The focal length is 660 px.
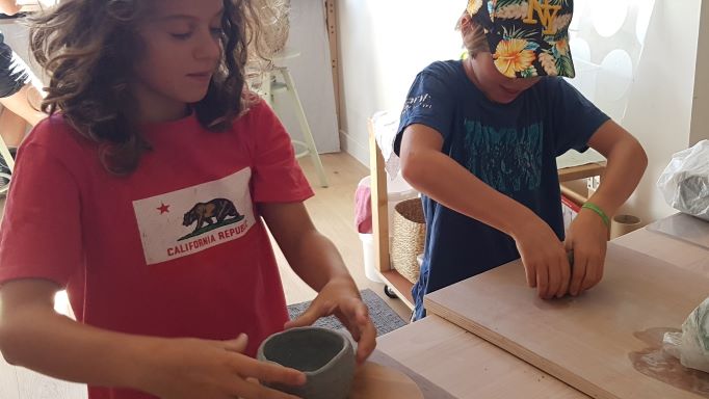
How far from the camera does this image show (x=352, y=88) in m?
3.43

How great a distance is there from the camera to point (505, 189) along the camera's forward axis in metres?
1.07

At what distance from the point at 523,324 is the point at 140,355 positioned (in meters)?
0.44

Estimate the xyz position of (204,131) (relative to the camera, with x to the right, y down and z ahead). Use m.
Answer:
(-0.18, -0.08, 0.81)

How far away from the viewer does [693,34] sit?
4.33ft

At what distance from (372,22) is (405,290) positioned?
147 centimetres

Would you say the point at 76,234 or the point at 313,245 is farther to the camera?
the point at 313,245

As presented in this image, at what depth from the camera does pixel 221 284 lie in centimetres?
81

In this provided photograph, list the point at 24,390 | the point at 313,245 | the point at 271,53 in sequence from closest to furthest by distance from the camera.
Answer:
the point at 313,245, the point at 271,53, the point at 24,390

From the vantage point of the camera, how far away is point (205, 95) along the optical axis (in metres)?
0.79

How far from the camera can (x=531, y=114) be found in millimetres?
1084

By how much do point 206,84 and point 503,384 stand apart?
18.4 inches

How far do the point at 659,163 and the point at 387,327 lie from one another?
0.90 metres

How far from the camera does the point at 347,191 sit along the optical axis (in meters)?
3.11

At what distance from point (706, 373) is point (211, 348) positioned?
502 millimetres

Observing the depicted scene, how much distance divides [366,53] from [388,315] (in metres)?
1.53

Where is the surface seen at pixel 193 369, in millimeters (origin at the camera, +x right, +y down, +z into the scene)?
(-135, 142, 552)

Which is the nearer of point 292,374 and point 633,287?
point 292,374

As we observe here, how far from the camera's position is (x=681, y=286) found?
0.85 m

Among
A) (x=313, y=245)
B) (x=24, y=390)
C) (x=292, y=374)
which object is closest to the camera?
(x=292, y=374)

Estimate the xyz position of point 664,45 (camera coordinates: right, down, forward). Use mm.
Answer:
(656, -327, 1394)

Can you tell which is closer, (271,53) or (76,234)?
(76,234)

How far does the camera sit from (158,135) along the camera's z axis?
771mm
